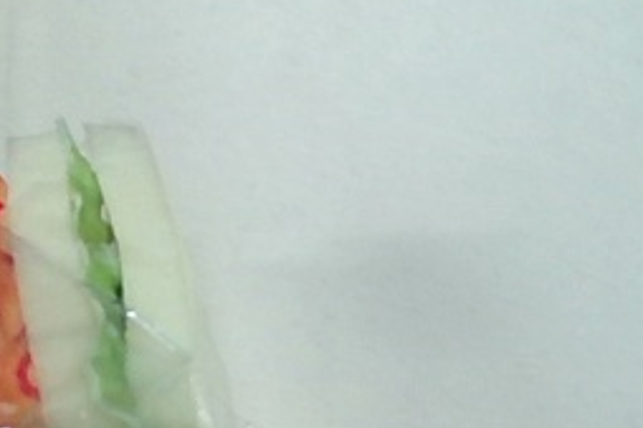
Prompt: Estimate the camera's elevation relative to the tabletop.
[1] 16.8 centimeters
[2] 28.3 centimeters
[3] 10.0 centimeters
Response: [2] 28.3 centimeters

